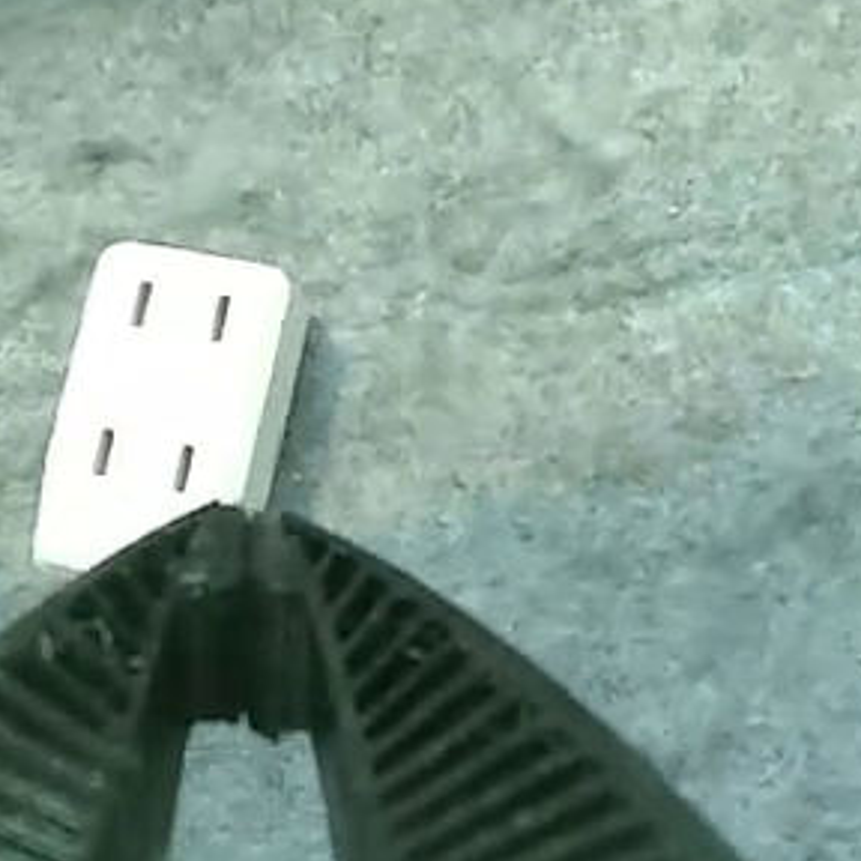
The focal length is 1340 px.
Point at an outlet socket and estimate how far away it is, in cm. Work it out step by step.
Pixel: (162, 402)
Opposite edges: (62, 395), (281, 443)
Size in pixels = sqrt((281 - 62)**2 + (443 - 395)**2) = 224 px
Real size ~ 3.2 cm
Distance = focal length * real size / size in pixels = 1340 * 3.2 / 224 = 19.1 cm
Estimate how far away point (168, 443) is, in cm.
19.1
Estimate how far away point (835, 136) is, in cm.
22.0
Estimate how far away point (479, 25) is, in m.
0.225
